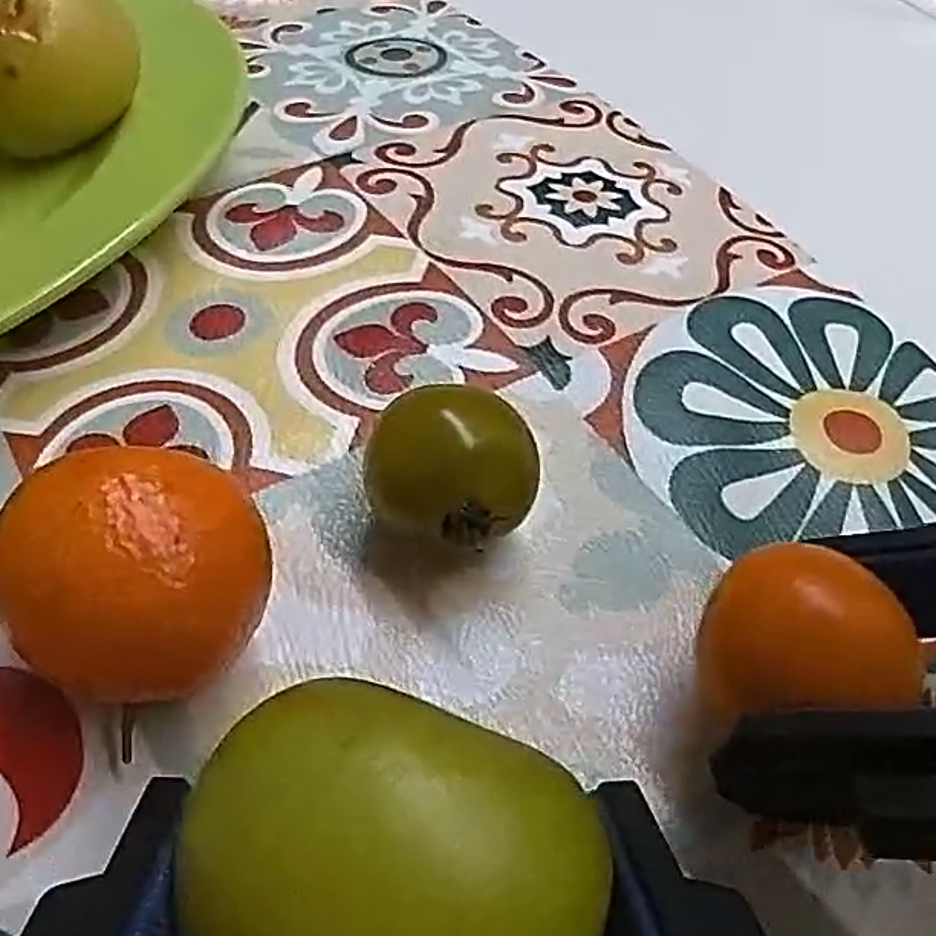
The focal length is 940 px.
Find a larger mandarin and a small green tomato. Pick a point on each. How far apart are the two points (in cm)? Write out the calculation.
Larger mandarin: pixel (129, 574), depth ≈ 11.7 cm
Small green tomato: pixel (453, 462), depth ≈ 14.1 cm
Offset across the image ≈ 4.6 cm
Depth offset = 14.1 - 11.7 = 2.4 cm
Distance = √(offset across the image² + depth offset²) = √(4.6² + 2.4²) = 5.2 cm
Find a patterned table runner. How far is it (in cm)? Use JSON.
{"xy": [710, 245], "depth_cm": 21.2}
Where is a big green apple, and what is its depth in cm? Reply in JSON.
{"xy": [396, 887], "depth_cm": 8.5}
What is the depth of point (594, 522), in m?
0.163
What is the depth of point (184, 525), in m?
0.121
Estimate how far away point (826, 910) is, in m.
0.124
